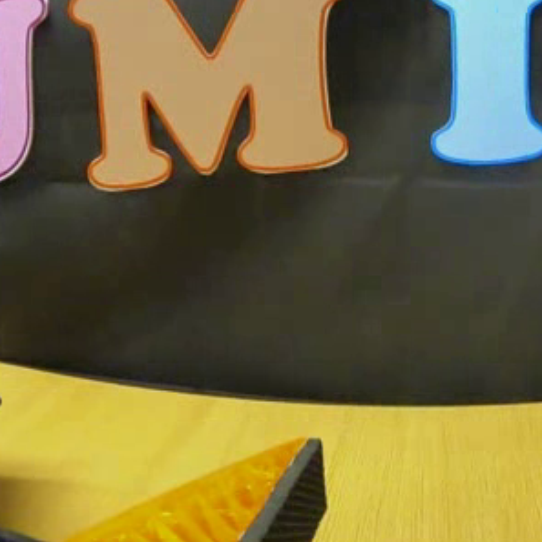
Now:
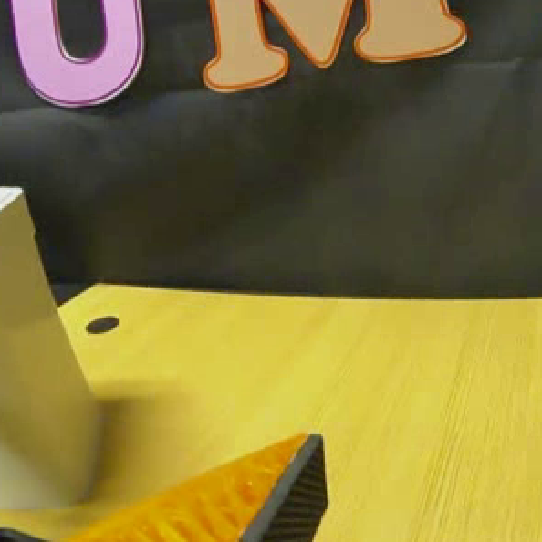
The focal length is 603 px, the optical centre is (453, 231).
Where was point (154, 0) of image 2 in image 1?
[46, 87]
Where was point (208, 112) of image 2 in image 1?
[92, 206]
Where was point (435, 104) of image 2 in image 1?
[313, 218]
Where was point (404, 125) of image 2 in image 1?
[282, 235]
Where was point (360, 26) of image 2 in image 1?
[243, 136]
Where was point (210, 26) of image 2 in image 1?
[97, 122]
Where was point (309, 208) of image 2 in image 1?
[184, 312]
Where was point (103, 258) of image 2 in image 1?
out of view
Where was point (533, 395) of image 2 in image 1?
[401, 511]
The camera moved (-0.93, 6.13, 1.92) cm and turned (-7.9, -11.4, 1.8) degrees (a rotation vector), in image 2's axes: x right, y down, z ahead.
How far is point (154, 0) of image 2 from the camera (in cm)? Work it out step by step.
Match in image 1: (46, 87)
Lens distortion: too large to triangulate
Depth by eye: about 73.1 cm
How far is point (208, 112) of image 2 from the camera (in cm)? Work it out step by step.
Match in image 1: (92, 206)
Lens distortion: too large to triangulate
Depth by eye: about 78.7 cm
